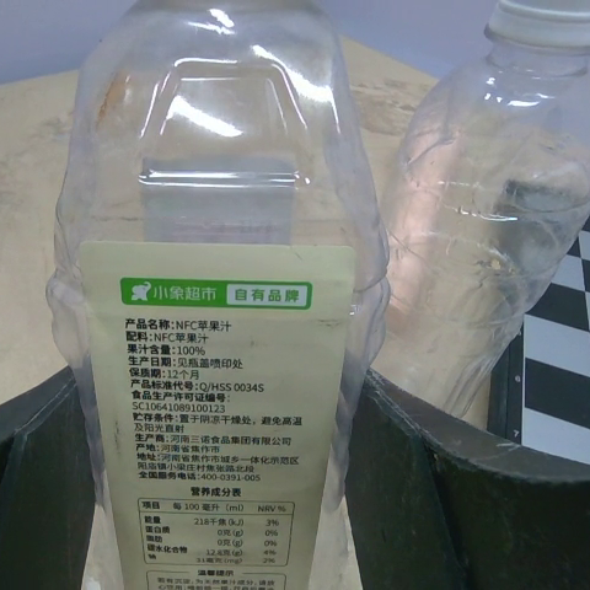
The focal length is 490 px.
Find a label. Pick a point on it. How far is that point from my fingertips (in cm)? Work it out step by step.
Where the fingertips would meet: pixel (220, 360), depth ≈ 14.9 cm
Label: pixel (219, 341), depth ≈ 8.8 cm
Forward = object depth - fingertip depth = 8.8 - 14.9 = -6.1 cm
Right of the fingertips ≈ 0.0 cm
Down from the fingertips ≈ -1.1 cm
Distance = sqrt(forward^2 + right^2 + down^2) = sqrt((-6.1)^2 + 0.0^2 + (-1.1)^2) = 6.2 cm
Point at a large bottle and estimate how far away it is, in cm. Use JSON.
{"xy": [489, 197], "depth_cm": 13.8}
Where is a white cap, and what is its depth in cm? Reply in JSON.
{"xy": [541, 23], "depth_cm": 11.7}
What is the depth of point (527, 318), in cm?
27.9
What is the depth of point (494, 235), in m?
0.14
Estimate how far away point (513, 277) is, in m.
0.16
